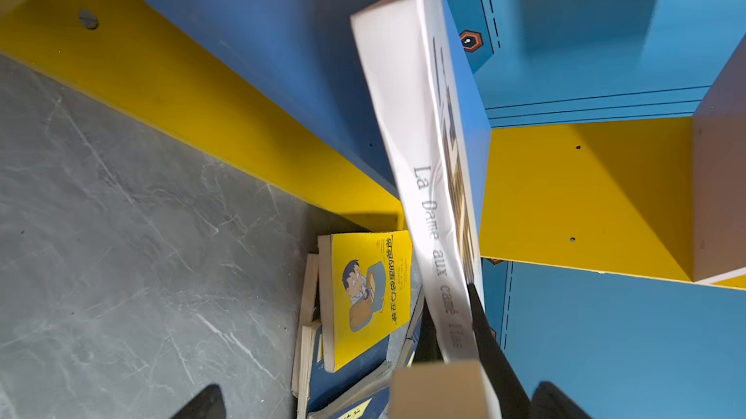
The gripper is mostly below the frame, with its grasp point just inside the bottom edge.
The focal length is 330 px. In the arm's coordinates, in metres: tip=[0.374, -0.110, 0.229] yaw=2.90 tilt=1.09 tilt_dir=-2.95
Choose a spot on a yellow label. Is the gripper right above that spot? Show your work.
Yellow label: pixel (355, 412)
Spot straight below the gripper: (377, 404)
Gap right in the picture ≈ 0.254 m (measured in the arm's xy plane; from this camera angle, the point appears left of the landing spot)
Gap up in the picture ≈ -0.210 m
Picture right, in the arm's axes = (cos(yaw), sin(yaw)) = (cos(2.90), sin(2.90)) = (-0.971, 0.239)
Picture up, in the arm's axes = (-sin(yaw), cos(yaw)) = (-0.239, -0.971)
Move = gap right · picture right + gap up · picture up = 0.254 · (-0.971, 0.239) + (-0.210) · (-0.239, -0.971) = (-0.196, 0.265) m
New position = tip + move = (0.374, -0.110) + (-0.196, 0.265) = (0.178, 0.155) m
Length of the move = √((-0.196)² + 0.265²) = 0.330 m
Lined up (within 0.02 m)? 0.330 ≥ 0.02, so no
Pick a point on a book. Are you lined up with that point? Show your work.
Book: pixel (364, 261)
Spot straight below the gripper: (377, 404)
Gap right in the picture ≈ 0.279 m (measured in the arm's xy plane; from this camera angle, the point appears left of the landing spot)
Gap up in the picture ≈ -0.031 m (measured in the arm's xy plane; from this camera angle, the point appears above the landing spot)
Picture right, in the arm's axes = (cos(yaw), sin(yaw)) = (cos(2.90), sin(2.90)) = (-0.971, 0.239)
Picture up, in the arm's axes = (-sin(yaw), cos(yaw)) = (-0.239, -0.971)
Move = gap right · picture right + gap up · picture up = 0.279 · (-0.971, 0.239) + (-0.031) · (-0.239, -0.971) = (-0.264, 0.097) m
New position = tip + move = (0.374, -0.110) + (-0.264, 0.097) = (0.110, -0.013) m
Length of the move = √((-0.264)² + 0.097²) = 0.281 m
Lined up (within 0.02 m)? 0.281 ≥ 0.02, so no
